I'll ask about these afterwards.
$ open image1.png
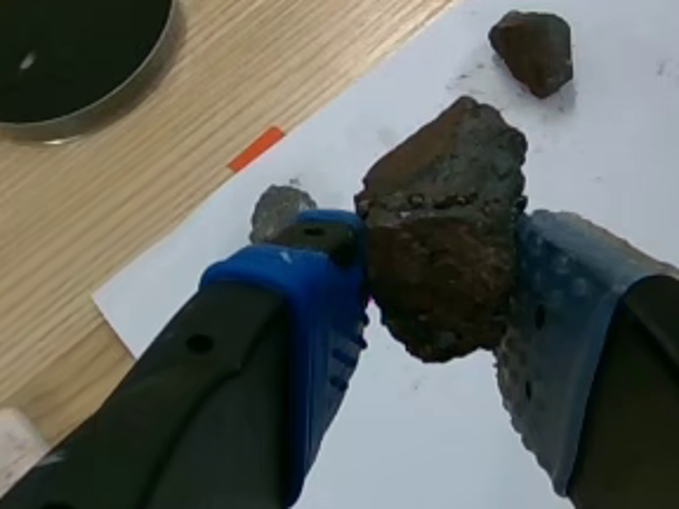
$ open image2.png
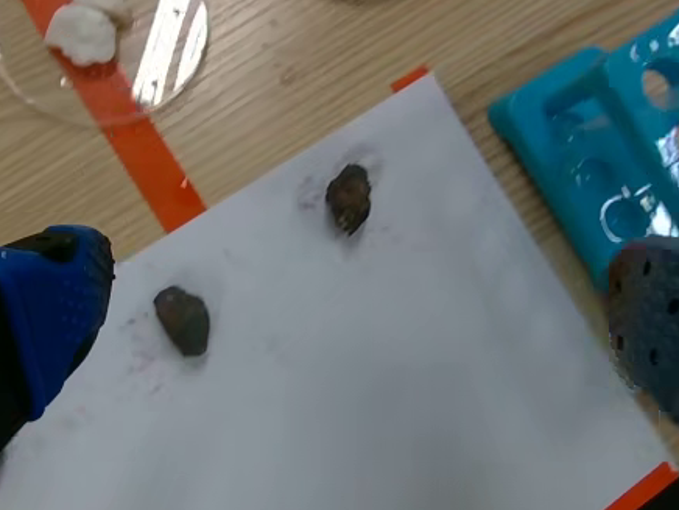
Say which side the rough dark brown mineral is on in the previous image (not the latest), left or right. Right
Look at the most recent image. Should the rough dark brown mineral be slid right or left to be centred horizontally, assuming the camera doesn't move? Right
